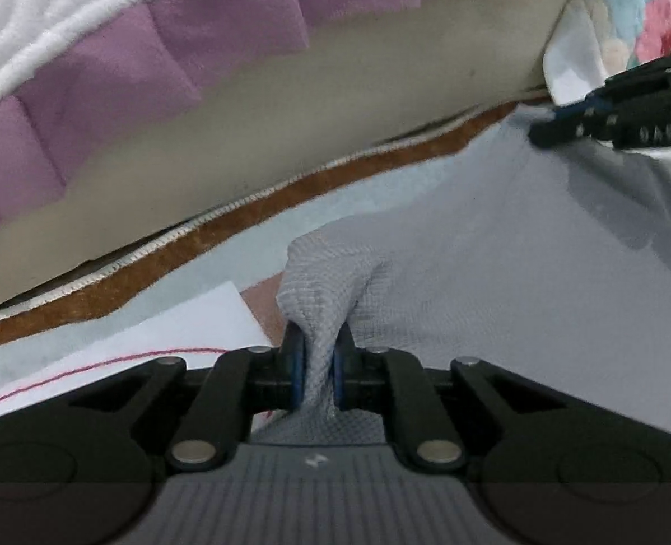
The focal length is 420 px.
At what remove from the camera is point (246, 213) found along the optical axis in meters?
0.233

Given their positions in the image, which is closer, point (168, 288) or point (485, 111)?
point (168, 288)

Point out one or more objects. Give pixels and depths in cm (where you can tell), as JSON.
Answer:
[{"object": "pale grey waffle-knit garment", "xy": [504, 279]}, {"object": "purple ruffle", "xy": [175, 37], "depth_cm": 11.9}]

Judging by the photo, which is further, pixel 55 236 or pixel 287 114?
pixel 287 114

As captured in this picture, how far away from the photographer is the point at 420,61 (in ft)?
0.720

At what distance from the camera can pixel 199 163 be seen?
184 millimetres

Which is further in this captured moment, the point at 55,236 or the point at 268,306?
the point at 268,306

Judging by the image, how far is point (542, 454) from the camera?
62 millimetres

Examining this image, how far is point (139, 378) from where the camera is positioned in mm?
83

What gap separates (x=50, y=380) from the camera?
0.559ft

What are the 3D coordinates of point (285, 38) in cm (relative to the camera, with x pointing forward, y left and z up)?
(14.1, 1.9, 8.9)

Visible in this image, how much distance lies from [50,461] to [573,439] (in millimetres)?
92

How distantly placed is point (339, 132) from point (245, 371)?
0.567 ft

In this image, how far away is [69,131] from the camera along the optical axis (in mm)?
121

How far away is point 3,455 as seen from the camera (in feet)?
0.163

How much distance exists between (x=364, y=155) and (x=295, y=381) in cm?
19.6

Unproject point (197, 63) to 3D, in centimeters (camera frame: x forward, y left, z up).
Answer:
(13.1, 4.9, 7.5)

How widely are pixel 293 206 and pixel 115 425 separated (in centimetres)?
19.1
